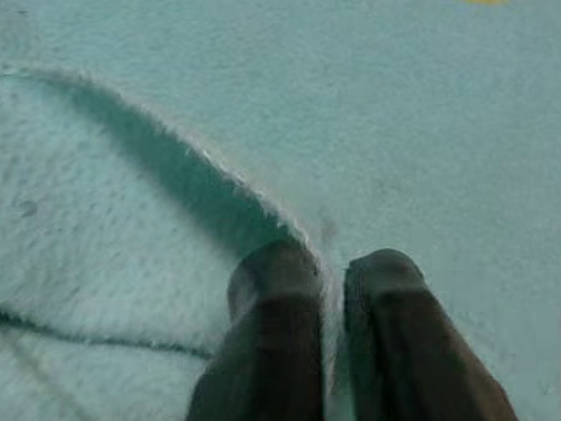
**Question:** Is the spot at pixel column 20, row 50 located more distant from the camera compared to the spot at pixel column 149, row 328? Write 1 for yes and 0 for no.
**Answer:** 1

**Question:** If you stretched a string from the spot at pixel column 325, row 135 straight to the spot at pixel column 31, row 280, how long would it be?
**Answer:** Estimated: 84 mm.

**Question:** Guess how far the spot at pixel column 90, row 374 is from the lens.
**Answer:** Around 100 mm.

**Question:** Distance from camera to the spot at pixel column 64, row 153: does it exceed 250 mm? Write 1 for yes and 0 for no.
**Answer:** 0

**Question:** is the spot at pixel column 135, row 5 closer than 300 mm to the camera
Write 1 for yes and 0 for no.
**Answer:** 1

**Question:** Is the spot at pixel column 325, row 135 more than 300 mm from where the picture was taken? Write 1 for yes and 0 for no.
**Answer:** 0

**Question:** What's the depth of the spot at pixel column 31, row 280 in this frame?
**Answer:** 101 mm, roughly.

